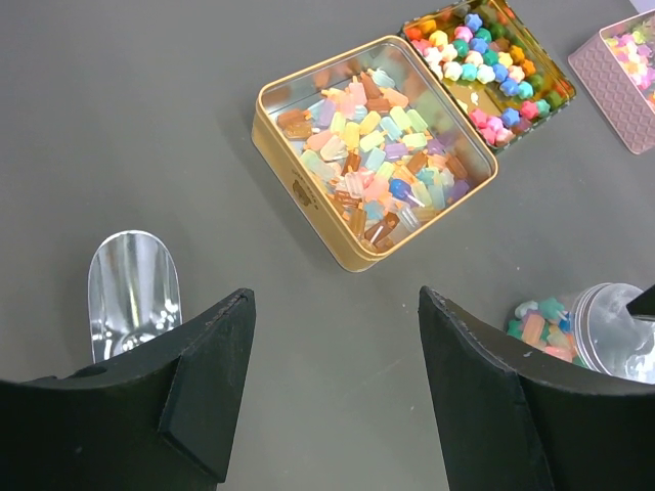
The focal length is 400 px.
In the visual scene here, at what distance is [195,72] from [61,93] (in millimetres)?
119

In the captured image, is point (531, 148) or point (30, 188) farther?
point (531, 148)

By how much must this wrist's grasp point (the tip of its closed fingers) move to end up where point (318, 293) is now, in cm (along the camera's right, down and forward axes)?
(-1.4, 2.4, 21.7)

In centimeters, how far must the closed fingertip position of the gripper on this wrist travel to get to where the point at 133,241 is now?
18.9

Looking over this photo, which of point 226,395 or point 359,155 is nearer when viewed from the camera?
point 226,395

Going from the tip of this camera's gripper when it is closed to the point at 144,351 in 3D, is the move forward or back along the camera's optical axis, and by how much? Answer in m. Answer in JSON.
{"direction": "back", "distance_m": 0.062}

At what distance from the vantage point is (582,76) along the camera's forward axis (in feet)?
1.819

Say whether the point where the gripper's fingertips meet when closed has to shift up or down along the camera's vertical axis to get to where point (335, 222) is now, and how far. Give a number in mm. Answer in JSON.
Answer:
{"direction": "up", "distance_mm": 39}

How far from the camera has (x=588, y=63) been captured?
21.38 inches

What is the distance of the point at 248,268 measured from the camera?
354 mm

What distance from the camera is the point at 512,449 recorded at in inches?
2.69

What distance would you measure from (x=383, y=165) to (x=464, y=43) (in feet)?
0.694

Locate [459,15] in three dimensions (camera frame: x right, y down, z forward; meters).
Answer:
(0.159, -0.290, 0.498)

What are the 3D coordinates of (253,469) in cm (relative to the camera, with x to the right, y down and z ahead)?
(-6.2, 17.4, 31.0)

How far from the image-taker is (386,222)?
1.288ft

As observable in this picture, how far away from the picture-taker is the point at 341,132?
411mm

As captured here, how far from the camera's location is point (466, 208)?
441 mm

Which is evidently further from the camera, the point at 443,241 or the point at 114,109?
the point at 443,241

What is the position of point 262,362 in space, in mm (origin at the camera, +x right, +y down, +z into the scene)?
(-59, 98, 335)

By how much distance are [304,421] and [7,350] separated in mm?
228

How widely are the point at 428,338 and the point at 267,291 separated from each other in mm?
239

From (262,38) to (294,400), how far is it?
36.8 centimetres

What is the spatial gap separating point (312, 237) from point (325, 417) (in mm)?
159

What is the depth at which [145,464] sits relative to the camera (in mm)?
69

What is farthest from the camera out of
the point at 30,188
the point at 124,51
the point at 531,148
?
the point at 531,148

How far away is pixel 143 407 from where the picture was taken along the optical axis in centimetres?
6.6

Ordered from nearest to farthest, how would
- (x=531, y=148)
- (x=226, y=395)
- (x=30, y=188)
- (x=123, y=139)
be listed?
(x=226, y=395) < (x=30, y=188) < (x=123, y=139) < (x=531, y=148)
